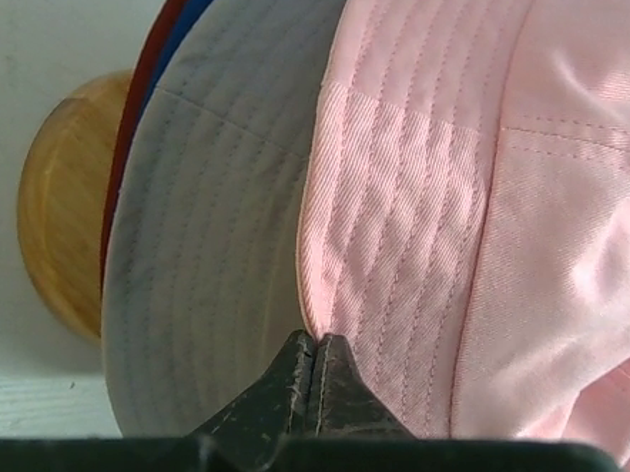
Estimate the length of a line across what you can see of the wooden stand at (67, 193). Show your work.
Physical span ≈ 10.4 cm
Endpoints: (53, 312), (80, 89)
Apparent span = sqrt((80 - 53)^2 + (312 - 89)^2) = 225 px
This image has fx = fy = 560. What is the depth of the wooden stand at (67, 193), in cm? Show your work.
Depth = focal length * physical span / apparent span = 560 * 10.4 / 225 = 25.9 cm
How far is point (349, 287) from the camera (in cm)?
14.4
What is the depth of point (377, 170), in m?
0.141
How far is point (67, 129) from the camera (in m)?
0.247
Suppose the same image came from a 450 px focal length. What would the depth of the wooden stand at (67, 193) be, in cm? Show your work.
Depth = focal length * physical span / apparent span = 450 * 10.4 / 225 = 20.8 cm
